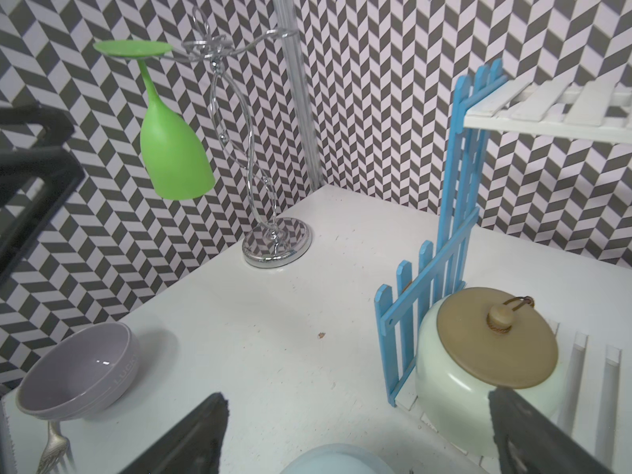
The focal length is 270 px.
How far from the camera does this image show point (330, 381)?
340 mm

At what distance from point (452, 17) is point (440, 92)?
3.90 inches

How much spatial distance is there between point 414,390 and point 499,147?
0.407 meters

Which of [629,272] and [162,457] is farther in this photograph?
[629,272]

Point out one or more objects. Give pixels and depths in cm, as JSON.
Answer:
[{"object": "fork", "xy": [51, 448], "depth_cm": 33.7}, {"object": "shelf", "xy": [584, 118], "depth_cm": 15.4}, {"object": "lavender bowl", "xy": [74, 369], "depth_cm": 38.5}, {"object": "tan lid", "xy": [489, 353], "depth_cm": 21.0}]

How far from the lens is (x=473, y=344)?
22.0cm

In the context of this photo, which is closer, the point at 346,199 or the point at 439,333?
the point at 439,333

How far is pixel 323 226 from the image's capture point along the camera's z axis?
2.021 feet

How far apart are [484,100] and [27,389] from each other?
563 mm

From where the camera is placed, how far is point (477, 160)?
280mm

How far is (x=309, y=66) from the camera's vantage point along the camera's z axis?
65.6cm

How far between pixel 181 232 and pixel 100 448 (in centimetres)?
38.2

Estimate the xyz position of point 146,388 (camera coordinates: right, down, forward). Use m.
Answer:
(-0.230, 0.194, 0.379)

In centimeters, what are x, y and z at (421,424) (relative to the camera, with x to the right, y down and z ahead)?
(11.8, 19.6, 27.9)

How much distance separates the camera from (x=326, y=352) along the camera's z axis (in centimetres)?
37.2

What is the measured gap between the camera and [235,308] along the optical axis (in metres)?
0.466

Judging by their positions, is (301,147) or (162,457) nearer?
(162,457)

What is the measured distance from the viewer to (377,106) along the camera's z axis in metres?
0.571
